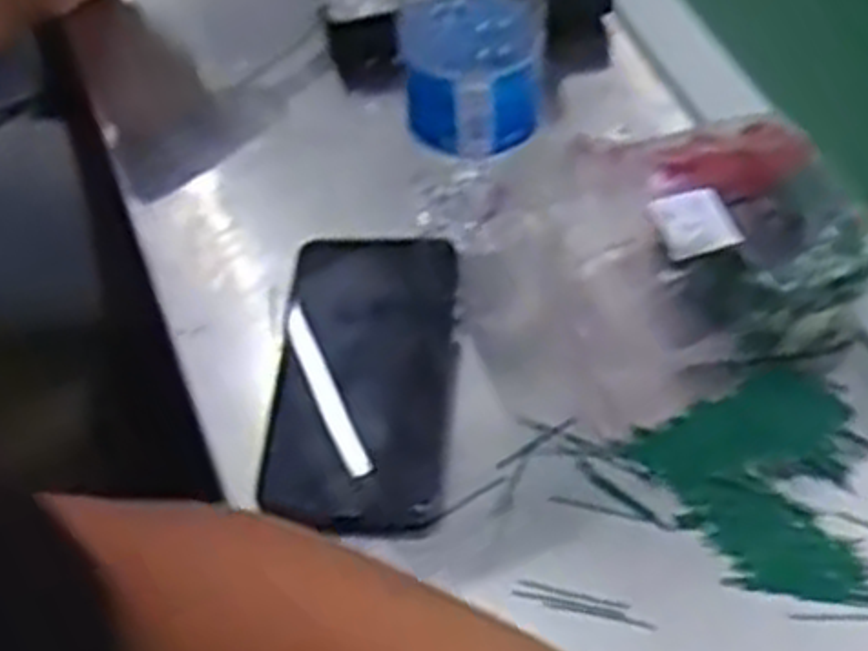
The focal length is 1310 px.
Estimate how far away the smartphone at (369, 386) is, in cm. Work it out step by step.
Edges: (375, 238), (345, 533)
True size across the line of sight ~ 13.4 cm
Apparent size = sqrt((375 - 345)**2 + (533 - 238)**2) = 297 px
Depth = focal length * true size / apparent size = 1310 * 13.4 / 297 = 59.1 cm
